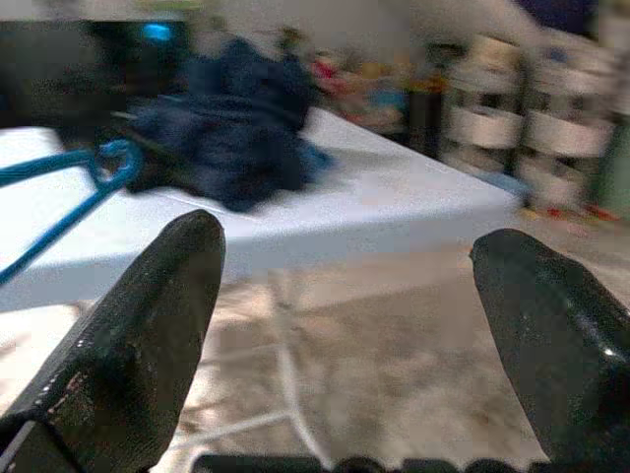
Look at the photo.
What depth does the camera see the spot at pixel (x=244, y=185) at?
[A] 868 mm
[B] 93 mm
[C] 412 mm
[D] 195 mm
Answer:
C
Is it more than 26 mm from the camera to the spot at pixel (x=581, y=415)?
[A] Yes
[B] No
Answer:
A
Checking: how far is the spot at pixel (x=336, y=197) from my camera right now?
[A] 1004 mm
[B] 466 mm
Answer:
B
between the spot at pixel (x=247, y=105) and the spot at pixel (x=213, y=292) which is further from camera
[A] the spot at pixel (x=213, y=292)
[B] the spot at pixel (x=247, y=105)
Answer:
B
